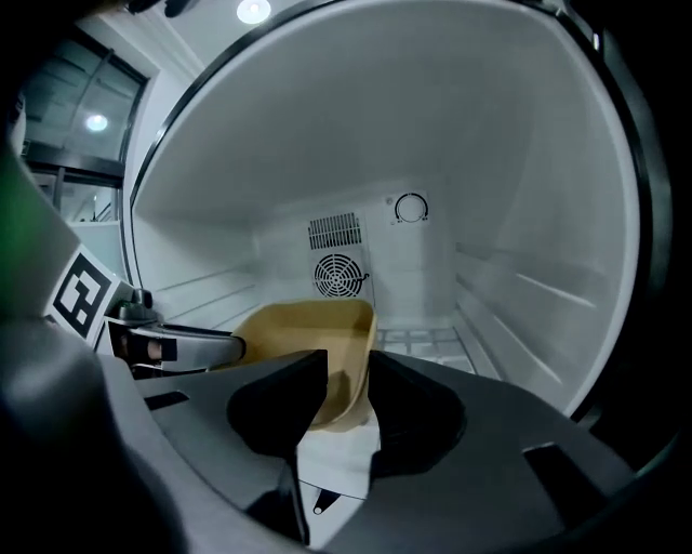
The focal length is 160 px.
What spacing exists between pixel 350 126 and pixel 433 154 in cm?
9.6

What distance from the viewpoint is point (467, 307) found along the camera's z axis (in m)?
0.160

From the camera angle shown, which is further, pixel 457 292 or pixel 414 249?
pixel 414 249

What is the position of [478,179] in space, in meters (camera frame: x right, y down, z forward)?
(0.111, -0.080, 0.105)

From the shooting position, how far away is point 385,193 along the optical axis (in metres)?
0.215

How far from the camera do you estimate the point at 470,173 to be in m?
0.114

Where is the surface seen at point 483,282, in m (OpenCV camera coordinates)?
(0.123, 0.009, 0.123)

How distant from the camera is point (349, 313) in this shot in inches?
6.01

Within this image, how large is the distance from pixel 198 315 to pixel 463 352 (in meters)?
0.365

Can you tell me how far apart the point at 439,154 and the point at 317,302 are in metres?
0.201

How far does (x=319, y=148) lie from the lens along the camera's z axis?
12.3 cm

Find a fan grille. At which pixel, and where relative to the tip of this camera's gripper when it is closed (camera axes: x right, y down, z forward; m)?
(341, 273), offset (-0.003, -0.053, 0.145)

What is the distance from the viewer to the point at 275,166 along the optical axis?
0.452ft

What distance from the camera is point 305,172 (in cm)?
16.8

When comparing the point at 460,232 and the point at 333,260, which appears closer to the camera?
the point at 460,232

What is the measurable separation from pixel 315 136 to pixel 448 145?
118mm

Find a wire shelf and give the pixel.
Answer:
(427, 341)

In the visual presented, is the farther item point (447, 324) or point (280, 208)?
point (280, 208)

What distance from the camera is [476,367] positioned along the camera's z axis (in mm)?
127
